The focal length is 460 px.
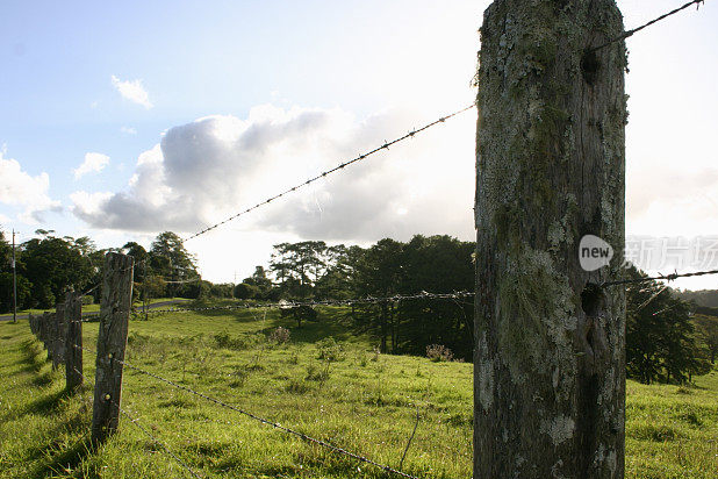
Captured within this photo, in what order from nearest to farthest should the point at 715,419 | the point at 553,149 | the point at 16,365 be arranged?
the point at 553,149
the point at 715,419
the point at 16,365

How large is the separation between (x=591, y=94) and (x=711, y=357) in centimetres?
5124

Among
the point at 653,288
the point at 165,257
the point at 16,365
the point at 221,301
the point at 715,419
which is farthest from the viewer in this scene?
the point at 165,257

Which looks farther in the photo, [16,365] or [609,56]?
[16,365]

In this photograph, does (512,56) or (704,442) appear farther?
(704,442)

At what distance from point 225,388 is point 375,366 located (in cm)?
551

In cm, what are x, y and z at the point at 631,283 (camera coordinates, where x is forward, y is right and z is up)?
(162, 97, -16)

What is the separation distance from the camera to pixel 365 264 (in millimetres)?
46069

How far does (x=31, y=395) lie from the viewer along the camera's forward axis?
28.6ft

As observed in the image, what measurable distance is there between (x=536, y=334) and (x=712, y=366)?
1905 inches

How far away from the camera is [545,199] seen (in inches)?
62.3

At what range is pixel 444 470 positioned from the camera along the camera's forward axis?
4727mm

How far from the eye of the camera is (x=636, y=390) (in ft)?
41.5

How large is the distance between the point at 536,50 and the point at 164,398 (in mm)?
10066

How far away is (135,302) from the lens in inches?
2458

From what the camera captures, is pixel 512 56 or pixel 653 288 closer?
pixel 512 56

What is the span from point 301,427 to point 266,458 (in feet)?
4.87

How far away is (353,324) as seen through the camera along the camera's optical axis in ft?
156

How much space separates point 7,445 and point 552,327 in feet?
22.3

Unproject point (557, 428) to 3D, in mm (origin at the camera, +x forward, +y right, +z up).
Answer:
(1501, 657, -626)

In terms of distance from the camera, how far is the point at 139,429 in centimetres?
578

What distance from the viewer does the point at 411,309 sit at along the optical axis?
39409mm

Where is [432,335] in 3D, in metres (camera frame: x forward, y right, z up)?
(37.62, 6.07, -7.89)
